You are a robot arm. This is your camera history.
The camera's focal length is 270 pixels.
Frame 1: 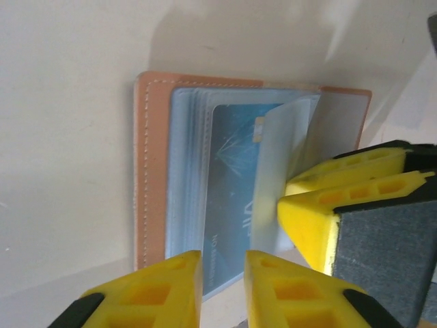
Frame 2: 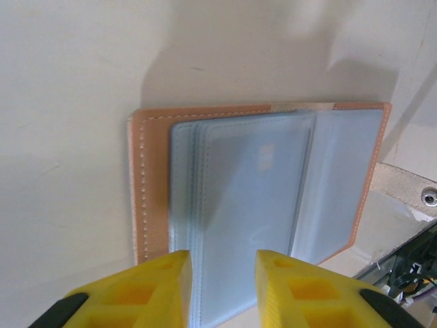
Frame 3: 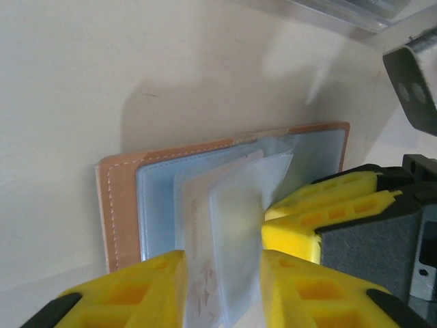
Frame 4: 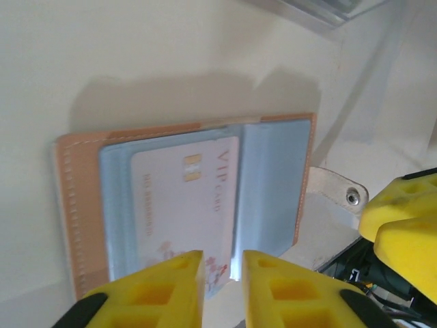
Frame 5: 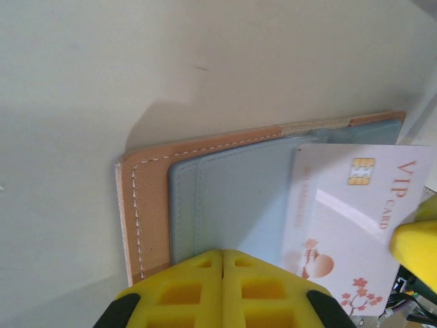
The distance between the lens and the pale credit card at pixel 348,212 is 0.11 metres.
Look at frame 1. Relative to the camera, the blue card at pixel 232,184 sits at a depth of 0.12 metres.
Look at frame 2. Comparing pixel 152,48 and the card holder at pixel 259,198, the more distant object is the card holder at pixel 259,198.
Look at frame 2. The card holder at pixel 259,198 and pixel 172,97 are 0.05 metres apart.
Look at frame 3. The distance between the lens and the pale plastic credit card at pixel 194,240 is 0.12 metres.
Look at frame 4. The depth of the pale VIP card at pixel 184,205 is 0.12 metres.
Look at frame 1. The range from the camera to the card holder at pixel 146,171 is 0.10 metres.
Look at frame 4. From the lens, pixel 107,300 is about 0.06 metres away.
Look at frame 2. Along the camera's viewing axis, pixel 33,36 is 0.06 metres out.
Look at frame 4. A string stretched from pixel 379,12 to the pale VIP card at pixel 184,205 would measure 0.23 metres.
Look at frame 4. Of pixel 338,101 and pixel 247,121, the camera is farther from pixel 338,101.
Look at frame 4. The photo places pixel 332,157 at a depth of 0.23 metres.
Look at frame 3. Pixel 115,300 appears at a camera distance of 0.07 metres.
